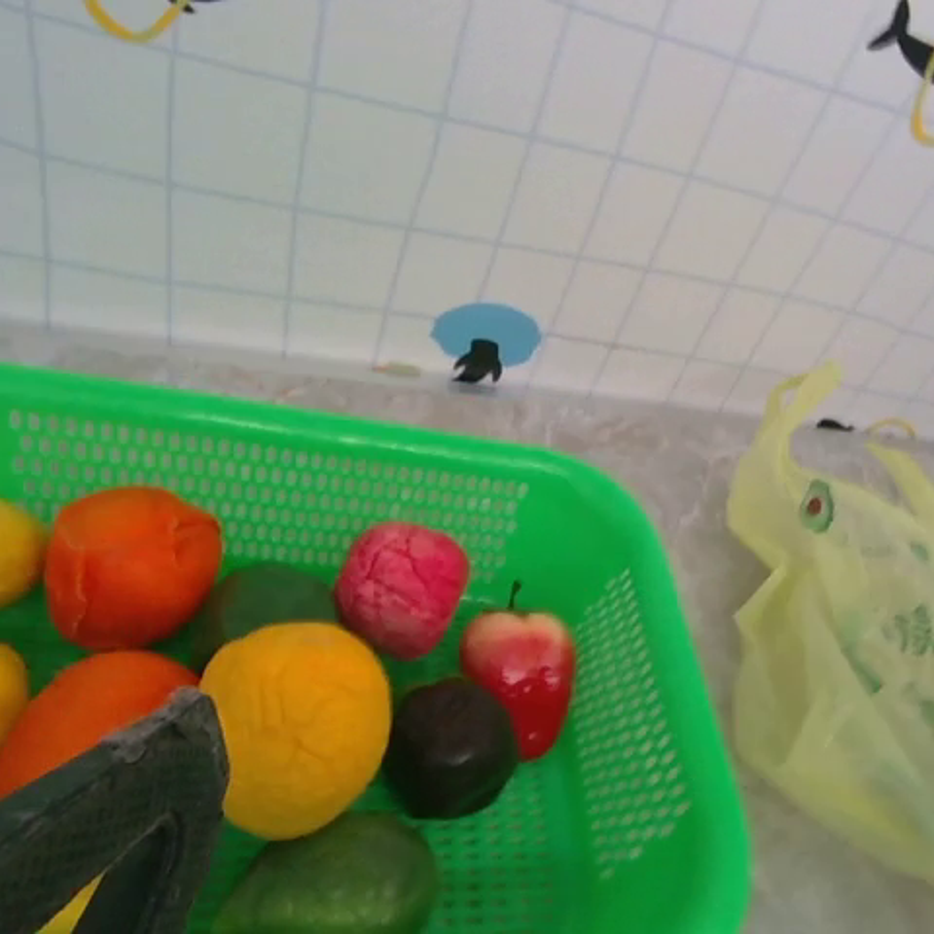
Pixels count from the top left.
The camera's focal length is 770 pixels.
### Should the operator aim the camera further right or left to frame the green basket at x=615, y=835 in the middle?
Right.

### Is the statement 'the dark green fruit at x=452, y=757 is to the right of the gripper, as the camera sees it' true or false?
False.

